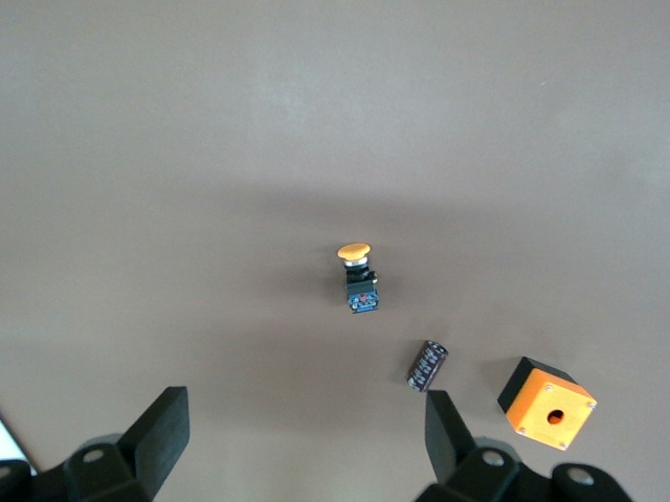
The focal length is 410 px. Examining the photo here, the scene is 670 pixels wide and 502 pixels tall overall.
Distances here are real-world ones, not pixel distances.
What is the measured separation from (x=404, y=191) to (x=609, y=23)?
0.285 meters

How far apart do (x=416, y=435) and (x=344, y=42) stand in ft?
1.705

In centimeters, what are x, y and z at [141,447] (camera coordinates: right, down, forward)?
(-5.6, 5.5, 11.4)

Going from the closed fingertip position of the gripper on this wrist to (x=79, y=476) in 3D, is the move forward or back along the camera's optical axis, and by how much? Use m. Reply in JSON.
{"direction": "back", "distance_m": 0.065}

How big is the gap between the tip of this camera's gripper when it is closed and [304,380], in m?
0.406

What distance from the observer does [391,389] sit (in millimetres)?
554

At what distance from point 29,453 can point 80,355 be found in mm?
187

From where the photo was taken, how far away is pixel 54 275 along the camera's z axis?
51.6cm

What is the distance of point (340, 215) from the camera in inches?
19.48

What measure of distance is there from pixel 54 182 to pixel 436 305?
1.625ft

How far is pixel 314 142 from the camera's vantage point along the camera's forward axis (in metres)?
0.473

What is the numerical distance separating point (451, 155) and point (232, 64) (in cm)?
27.1

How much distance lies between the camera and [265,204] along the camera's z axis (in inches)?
19.36

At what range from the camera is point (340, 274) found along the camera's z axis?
51.4 centimetres

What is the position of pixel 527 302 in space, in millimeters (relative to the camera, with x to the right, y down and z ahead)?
(245, 65, 521)

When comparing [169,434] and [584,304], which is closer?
[169,434]

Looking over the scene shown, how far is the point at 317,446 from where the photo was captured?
57.8 centimetres

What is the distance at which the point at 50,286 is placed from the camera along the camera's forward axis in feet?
1.704

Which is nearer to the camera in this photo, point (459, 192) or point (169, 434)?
point (169, 434)

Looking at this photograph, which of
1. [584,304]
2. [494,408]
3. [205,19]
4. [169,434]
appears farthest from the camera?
[494,408]

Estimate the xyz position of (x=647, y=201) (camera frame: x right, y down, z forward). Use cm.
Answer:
(37.7, -6.3, 48.8)

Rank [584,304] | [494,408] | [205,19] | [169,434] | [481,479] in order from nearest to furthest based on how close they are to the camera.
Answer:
[481,479]
[169,434]
[205,19]
[584,304]
[494,408]

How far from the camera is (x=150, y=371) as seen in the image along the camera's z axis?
55.0 cm

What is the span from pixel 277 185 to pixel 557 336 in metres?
0.413

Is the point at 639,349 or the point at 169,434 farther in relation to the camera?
the point at 639,349

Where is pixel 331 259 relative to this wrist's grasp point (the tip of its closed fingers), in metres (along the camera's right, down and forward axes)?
(0.003, -0.051, 0.345)

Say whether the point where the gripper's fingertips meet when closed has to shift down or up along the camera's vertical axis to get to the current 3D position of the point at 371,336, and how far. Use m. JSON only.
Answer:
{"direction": "down", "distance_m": 0.051}
